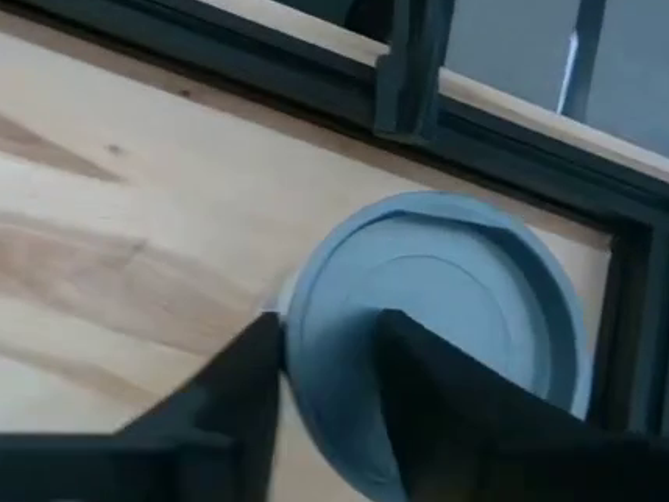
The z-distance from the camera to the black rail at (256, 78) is 17.2 centimetres.
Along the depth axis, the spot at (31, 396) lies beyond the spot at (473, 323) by 3.6 centimetres.
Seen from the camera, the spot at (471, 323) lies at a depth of 11.0 centimetres.
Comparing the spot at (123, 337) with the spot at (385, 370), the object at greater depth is the spot at (123, 337).
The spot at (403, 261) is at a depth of 10.8 centimetres.
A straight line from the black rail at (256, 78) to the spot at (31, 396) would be 12.6 centimetres long.
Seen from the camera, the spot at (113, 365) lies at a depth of 15.4 centimetres.
